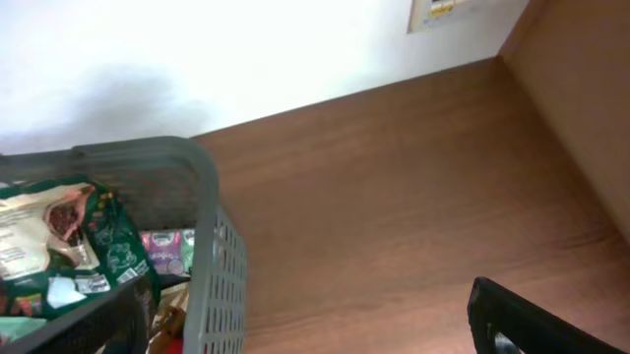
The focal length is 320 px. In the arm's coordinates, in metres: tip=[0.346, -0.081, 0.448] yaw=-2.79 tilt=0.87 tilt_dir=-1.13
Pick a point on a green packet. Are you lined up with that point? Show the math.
Green packet: pixel (73, 254)
Where the gripper would land if lowered vertically: (341, 320)
Gap right in the picture ≈ -0.328 m
Gap up in the picture ≈ 0.068 m
Picture right, in the arm's axes = (cos(yaw), sin(yaw)) = (cos(-2.79), sin(-2.79)) = (-0.939, -0.344)
Picture up, in the arm's axes = (-sin(yaw), cos(yaw)) = (0.344, -0.939)
Move = gap right × picture right + gap up × picture up = -0.328 × (-0.939, -0.344) + 0.068 × (0.344, -0.939) = (0.331, 0.049) m
Target = tip + move = (0.346, -0.081) + (0.331, 0.049) = (0.677, -0.032) m
Distance to move = √(0.331² + 0.049²) = 0.335 m
Lined up (within 0.02 m)? 0.335 ≥ 0.02, so no
